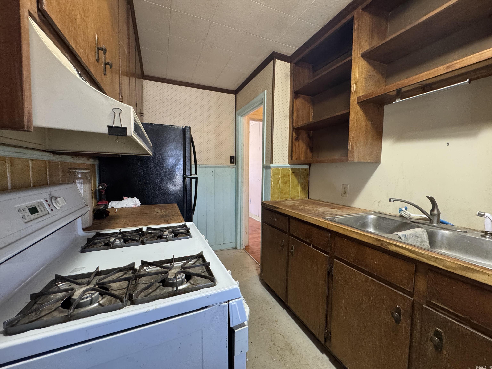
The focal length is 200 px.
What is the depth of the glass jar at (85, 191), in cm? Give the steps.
Edge pixels: (78, 167), (86, 227)
Physical span ≈ 32.4 cm
Apparent span = sqrt((86 - 78)^2 + (227 - 167)^2) = 61 px
Distance from the camera = focal length * physical span / apparent span = 200 * 32.4 / 61 = 106.2 cm
